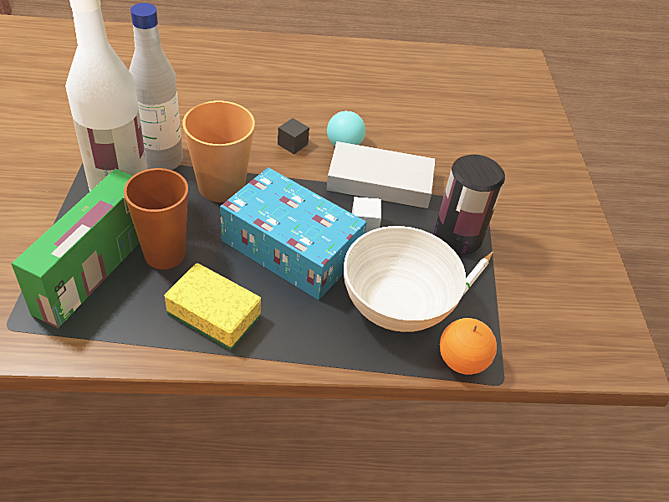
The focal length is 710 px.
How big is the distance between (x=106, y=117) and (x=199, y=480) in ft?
2.659

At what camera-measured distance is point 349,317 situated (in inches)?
33.81

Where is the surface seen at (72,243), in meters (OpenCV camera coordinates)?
(-0.285, -0.008, 0.778)

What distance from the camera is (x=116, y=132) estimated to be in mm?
828

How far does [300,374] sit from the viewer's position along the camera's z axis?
80.1 centimetres

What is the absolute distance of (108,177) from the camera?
0.850 m

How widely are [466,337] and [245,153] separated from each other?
365 millimetres

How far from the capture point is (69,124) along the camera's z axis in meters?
1.050

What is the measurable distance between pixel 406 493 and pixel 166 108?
87.5cm

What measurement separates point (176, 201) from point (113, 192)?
73 mm

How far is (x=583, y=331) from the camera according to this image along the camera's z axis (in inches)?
34.50

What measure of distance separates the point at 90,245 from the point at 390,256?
35.7 cm

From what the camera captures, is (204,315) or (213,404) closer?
(204,315)

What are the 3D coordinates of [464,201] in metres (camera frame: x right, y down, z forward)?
(0.159, -0.061, 0.872)

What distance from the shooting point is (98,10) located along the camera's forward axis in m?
0.743

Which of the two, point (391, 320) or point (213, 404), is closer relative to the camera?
point (391, 320)

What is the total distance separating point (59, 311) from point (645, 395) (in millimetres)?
675

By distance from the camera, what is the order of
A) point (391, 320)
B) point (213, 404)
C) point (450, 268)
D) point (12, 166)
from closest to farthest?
point (391, 320), point (450, 268), point (12, 166), point (213, 404)

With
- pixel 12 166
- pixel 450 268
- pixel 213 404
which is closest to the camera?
pixel 450 268

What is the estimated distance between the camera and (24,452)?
1.372 m

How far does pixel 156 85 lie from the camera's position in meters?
0.895

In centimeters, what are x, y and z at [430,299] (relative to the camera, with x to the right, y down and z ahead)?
(11.8, 5.9, 87.8)
